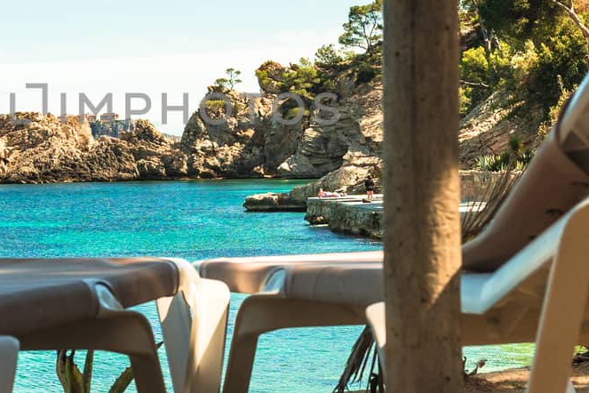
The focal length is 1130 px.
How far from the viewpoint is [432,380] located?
2150 millimetres

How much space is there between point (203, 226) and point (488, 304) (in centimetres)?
4454

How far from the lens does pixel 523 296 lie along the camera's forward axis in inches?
91.2

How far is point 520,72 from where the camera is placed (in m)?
49.0

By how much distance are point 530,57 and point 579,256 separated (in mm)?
47132

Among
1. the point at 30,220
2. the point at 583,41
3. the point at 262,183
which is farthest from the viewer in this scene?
the point at 262,183

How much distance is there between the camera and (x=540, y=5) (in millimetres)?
44379

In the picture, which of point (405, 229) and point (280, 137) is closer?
point (405, 229)

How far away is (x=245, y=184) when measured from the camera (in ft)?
248

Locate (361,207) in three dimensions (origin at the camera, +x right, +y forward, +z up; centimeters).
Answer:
(216, 3830, -34)

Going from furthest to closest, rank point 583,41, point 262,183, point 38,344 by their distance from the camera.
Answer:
point 262,183 → point 583,41 → point 38,344

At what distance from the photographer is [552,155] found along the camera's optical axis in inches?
89.5

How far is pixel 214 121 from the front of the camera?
79664mm

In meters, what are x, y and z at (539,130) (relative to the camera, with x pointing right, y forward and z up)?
(8.68, 42.06, 2.43)

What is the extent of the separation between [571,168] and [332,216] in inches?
1576

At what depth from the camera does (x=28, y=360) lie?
14.5 m

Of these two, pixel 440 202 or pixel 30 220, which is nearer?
pixel 440 202

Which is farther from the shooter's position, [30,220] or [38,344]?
[30,220]

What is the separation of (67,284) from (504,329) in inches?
37.4

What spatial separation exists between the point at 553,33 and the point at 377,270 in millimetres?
43351

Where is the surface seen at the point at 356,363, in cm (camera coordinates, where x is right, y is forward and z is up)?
(33, 654, -93)

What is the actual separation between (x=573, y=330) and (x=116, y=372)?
35.3ft

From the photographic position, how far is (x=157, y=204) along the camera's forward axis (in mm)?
61461
